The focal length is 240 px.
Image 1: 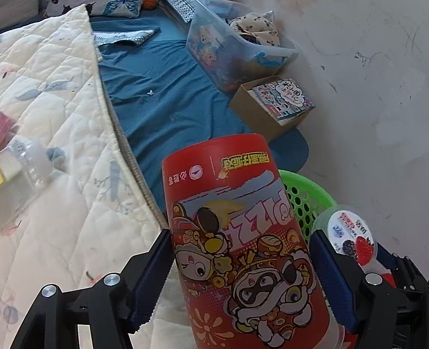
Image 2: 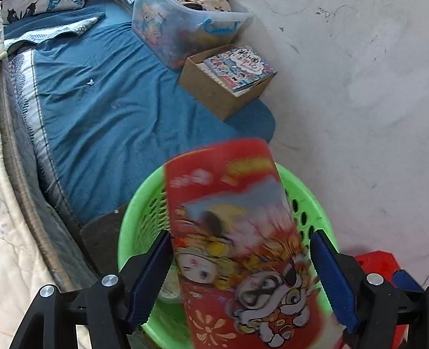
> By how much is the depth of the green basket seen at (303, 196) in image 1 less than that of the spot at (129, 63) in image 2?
29.4 centimetres
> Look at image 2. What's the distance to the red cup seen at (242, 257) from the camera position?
9.6 centimetres
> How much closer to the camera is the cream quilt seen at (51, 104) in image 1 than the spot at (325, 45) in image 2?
35.1 centimetres
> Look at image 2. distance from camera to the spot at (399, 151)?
57.2 centimetres
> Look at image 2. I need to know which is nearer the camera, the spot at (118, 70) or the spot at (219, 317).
the spot at (219, 317)
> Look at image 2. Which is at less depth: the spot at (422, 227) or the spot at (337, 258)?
the spot at (337, 258)
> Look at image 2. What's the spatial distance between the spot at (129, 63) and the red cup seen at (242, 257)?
80.4 centimetres
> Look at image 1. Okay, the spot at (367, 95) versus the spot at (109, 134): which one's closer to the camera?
the spot at (109, 134)
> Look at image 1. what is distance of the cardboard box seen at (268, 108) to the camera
80.9 centimetres
